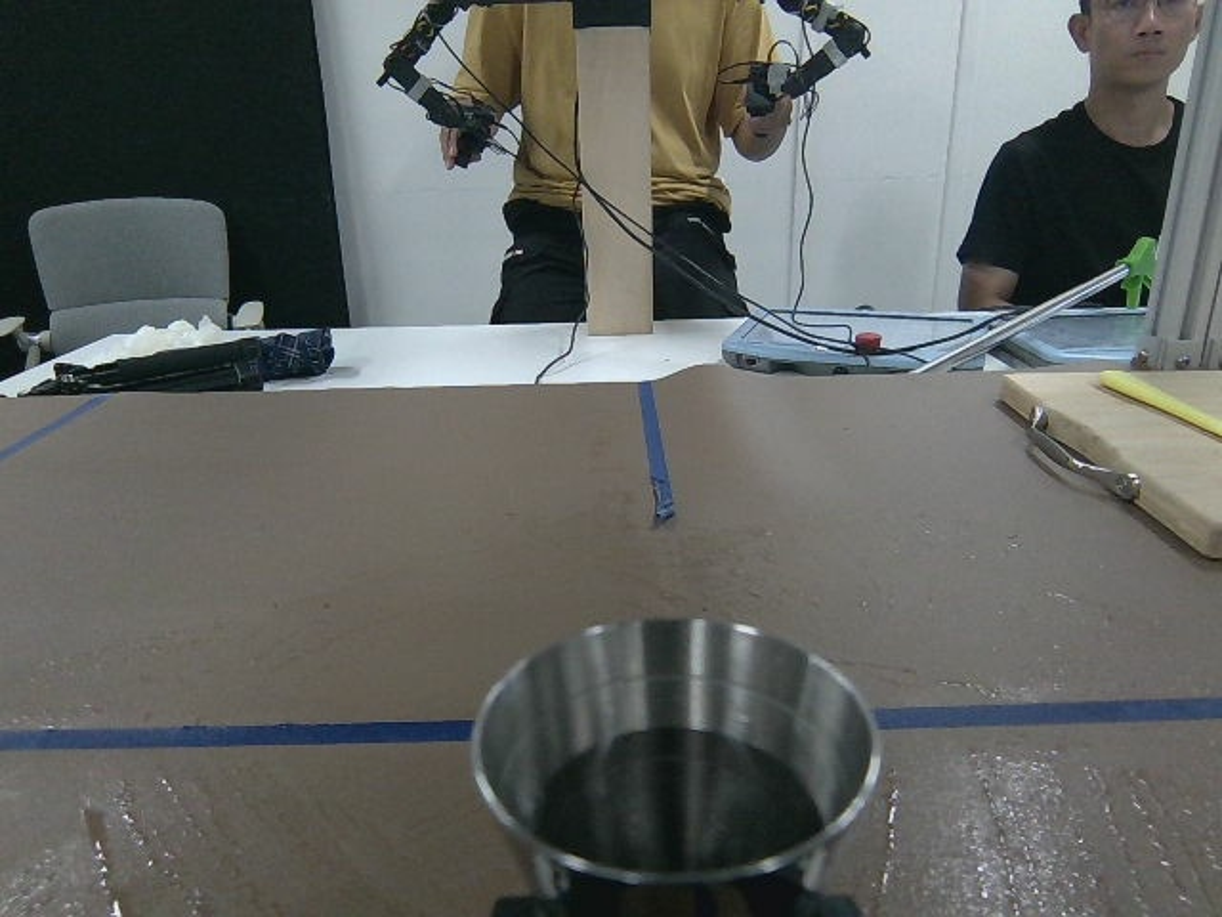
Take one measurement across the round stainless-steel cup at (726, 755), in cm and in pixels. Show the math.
Real span ≈ 4.6 cm
Edge pixels: (474, 763), (879, 751)
Span in pixels = √((879 - 474)² + (763 - 751)²) = 405 px
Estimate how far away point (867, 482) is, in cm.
47.3
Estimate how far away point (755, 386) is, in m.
0.64
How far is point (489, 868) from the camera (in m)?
0.23
